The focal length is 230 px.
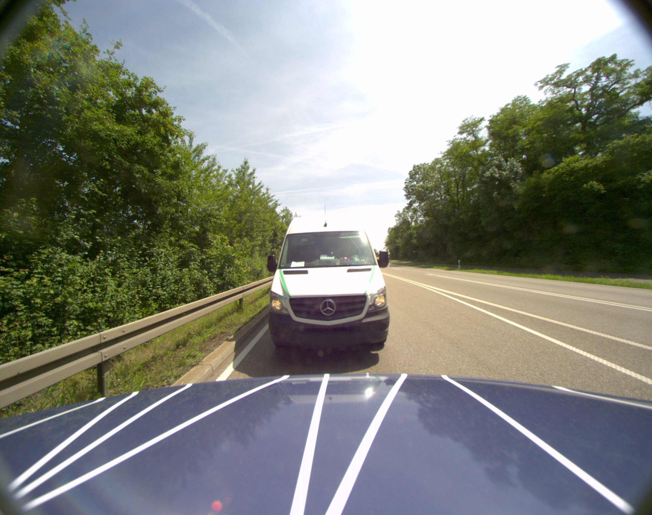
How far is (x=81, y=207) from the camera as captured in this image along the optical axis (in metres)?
5.02

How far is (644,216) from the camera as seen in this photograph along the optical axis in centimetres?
1672

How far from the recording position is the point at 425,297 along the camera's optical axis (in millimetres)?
8979

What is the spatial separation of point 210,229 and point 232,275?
129 inches

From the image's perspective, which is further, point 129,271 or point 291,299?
point 129,271

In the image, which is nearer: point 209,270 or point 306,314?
point 306,314

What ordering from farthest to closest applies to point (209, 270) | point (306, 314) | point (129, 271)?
point (209, 270) > point (129, 271) > point (306, 314)

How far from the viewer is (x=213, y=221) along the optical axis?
33.8 ft

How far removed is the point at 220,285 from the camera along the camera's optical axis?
892 centimetres

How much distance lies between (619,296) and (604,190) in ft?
43.7

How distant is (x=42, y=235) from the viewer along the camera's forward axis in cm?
390

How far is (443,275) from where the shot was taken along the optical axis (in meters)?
18.1

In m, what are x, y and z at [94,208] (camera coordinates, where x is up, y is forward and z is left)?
(1.19, 5.25, 5.34)

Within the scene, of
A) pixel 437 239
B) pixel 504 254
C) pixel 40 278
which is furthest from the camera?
pixel 437 239

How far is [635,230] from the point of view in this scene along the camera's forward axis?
1746cm

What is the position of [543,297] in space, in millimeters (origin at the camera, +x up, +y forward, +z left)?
(-1352, 8288, -7826)

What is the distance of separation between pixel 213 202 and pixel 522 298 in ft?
41.1

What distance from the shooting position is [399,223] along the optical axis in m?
68.5

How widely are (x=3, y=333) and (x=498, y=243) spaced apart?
35.8 metres

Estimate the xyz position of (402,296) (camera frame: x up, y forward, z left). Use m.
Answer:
(-1.48, 9.47, -3.11)

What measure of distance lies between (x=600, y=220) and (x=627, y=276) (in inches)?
192

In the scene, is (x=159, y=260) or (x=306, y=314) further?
(x=159, y=260)

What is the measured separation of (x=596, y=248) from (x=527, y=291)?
14568 mm
